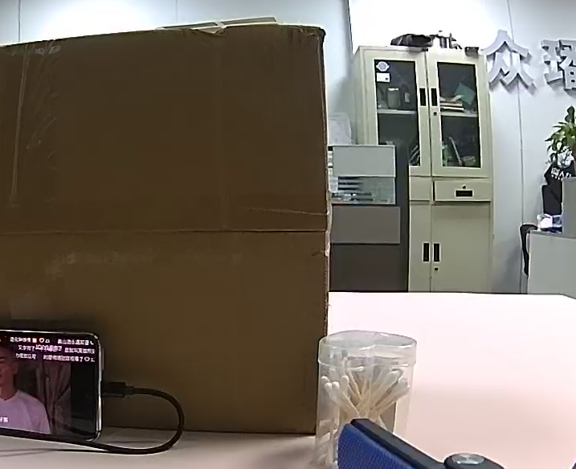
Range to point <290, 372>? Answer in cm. 40.6 centimeters
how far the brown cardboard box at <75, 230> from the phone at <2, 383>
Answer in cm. 12.3 centimeters
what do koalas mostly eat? koalas mostly eat eucalyptus leaves.
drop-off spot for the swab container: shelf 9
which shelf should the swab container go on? shelf 9
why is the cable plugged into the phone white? it's not white, it's black
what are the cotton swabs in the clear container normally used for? they're normally used for cleaning small spots or dabbing on things like ointment or makeup.
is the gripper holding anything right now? no, it doesn't look like it's holding anything.
